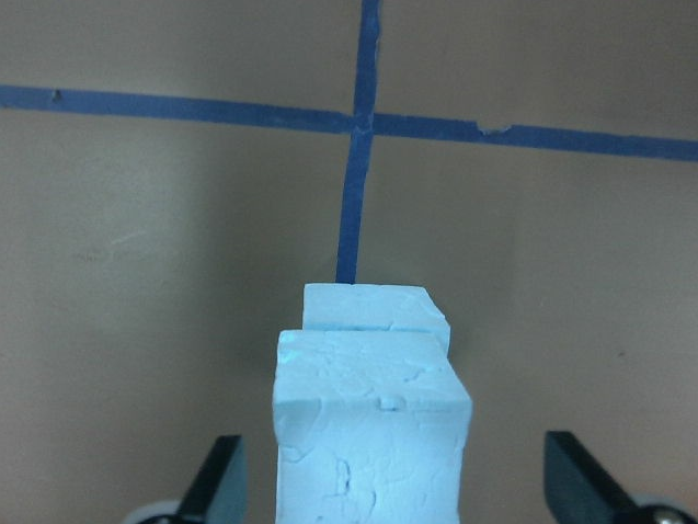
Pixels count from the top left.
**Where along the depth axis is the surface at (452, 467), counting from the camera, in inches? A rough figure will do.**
6in

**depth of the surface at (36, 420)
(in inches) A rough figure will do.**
11in

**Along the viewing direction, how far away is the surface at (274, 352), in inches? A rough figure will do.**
10in

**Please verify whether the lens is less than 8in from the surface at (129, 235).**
No

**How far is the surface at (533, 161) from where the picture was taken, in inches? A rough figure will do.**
10in

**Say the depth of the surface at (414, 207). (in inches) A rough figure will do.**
10in

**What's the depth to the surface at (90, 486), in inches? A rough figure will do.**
11in

